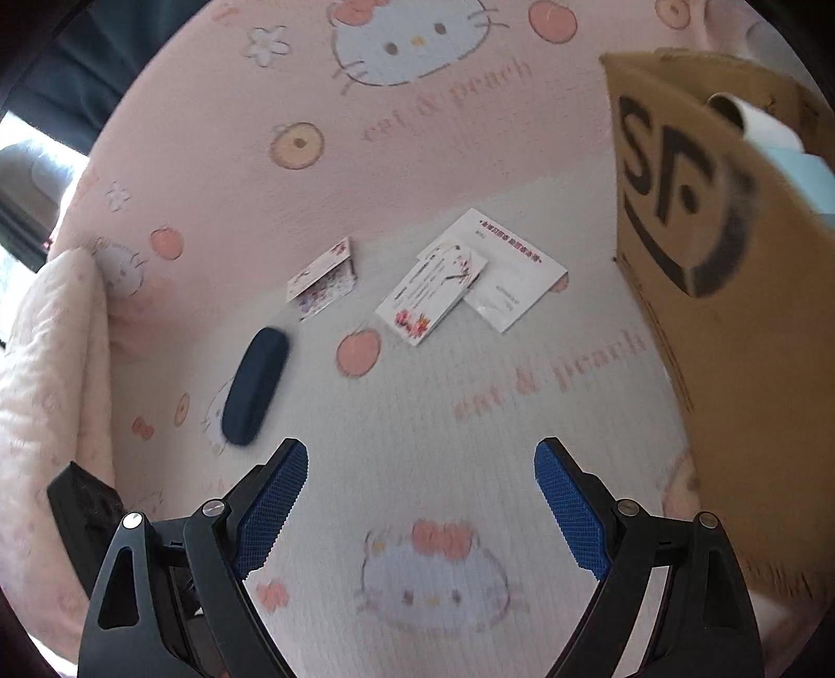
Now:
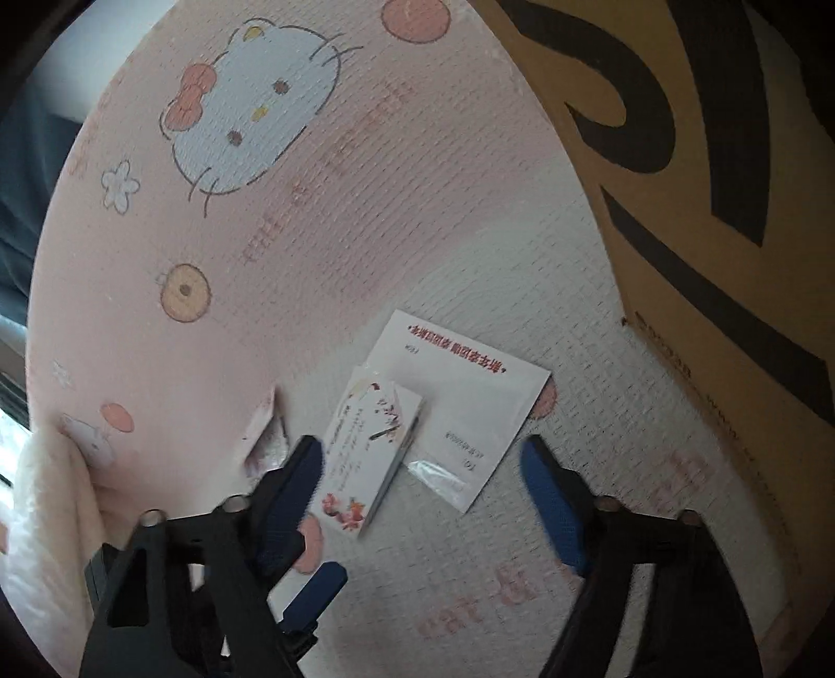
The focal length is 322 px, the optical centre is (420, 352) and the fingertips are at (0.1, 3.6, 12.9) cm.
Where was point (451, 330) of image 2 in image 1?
[510, 231]
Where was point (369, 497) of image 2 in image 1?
[435, 316]
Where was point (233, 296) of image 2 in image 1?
[340, 160]
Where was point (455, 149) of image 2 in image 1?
[543, 122]
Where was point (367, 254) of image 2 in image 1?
[460, 166]
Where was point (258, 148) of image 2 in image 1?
[407, 64]
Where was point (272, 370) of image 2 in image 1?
[353, 224]
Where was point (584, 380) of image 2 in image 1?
[585, 281]
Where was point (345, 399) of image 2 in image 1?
[433, 250]
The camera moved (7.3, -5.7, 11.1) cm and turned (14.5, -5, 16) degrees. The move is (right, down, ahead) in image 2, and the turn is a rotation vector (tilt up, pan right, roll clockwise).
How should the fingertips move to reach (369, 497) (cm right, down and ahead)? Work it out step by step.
Same point in image 1: (435, 316)
Lens distortion: too large to triangulate
Depth by eye ≈ 18.9 cm
Right of the camera ≈ -3.2 cm
Down from the camera ≈ 9.3 cm
From the fingertips = (right, down, depth) - fingertips = (-3.2, 9.3, 18.9) - (0.1, 3.6, 12.9) = (-3.3, 5.7, 6.0) cm
If I closed now, would that point be between the fingertips? no
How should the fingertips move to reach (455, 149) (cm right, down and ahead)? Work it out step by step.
Same point in image 1: (543, 122)
Lens distortion: too large to triangulate
Depth by eye ≈ 23.5 cm
Right of the camera ≈ 3.0 cm
Down from the camera ≈ -17.4 cm
From the fingertips = (right, down, depth) - fingertips = (3.0, -17.4, 23.5) - (0.1, 3.6, 12.9) = (2.9, -21.0, 10.6) cm
If I closed now, would that point be between the fingertips? no
